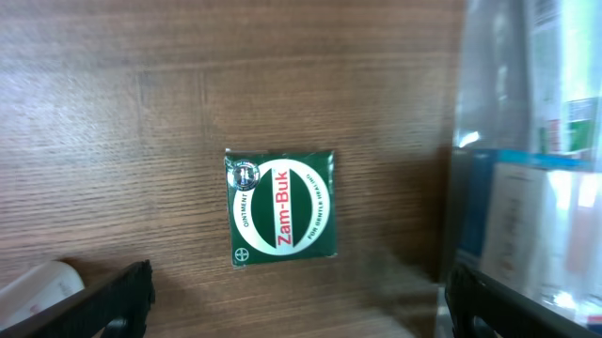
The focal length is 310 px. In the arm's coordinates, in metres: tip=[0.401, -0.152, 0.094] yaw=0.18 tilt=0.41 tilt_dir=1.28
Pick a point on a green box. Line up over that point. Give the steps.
Green box: pixel (280, 186)
Where the gripper would land: (271, 214)
Error right in the image: about 0.006 m
Error up in the image: about 0.016 m
Image right, in the arm's axes = (cos(yaw), sin(yaw)) = (cos(0.18), sin(0.18)) = (0.984, 0.179)
Image up, in the arm's axes = (-sin(yaw), cos(yaw)) = (-0.179, 0.984)
Move = error right * image right + error up * image up = 0.006 * (0.984, 0.179) + 0.016 * (-0.179, 0.984) = (0.003, 0.017) m
New position = tip + move = (0.401, -0.152) + (0.003, 0.017) = (0.404, -0.135) m
Length of the move = sqrt(0.003^2 + 0.017^2) = 0.017 m
Lined up to begin with (within 0.02 m)? 0.017 < 0.02, so yes
